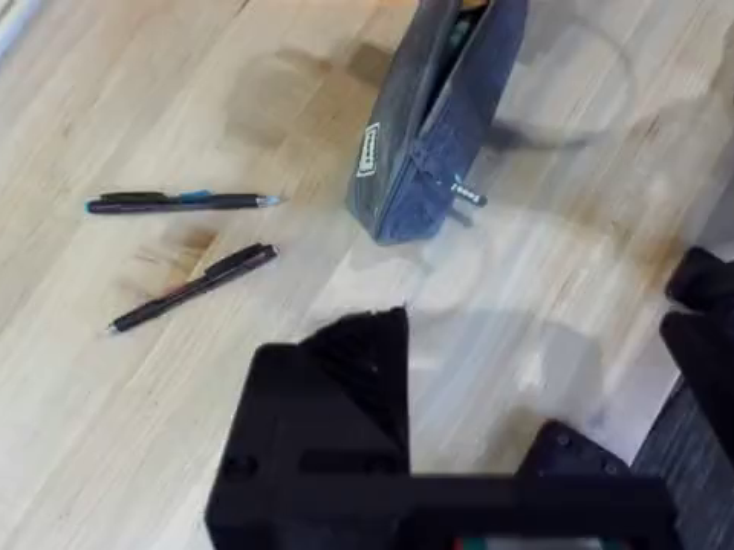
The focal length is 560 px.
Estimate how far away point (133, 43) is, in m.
0.446
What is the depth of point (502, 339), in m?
0.426
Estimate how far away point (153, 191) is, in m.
0.431
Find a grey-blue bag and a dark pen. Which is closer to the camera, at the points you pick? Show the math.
Grey-blue bag: at (436, 104), depth ≈ 35.2 cm
Dark pen: at (250, 258), depth ≈ 41.8 cm
Comparison: 35.2 < 41.8
Answer: grey-blue bag
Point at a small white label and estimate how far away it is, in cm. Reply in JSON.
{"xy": [369, 153], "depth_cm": 39.4}
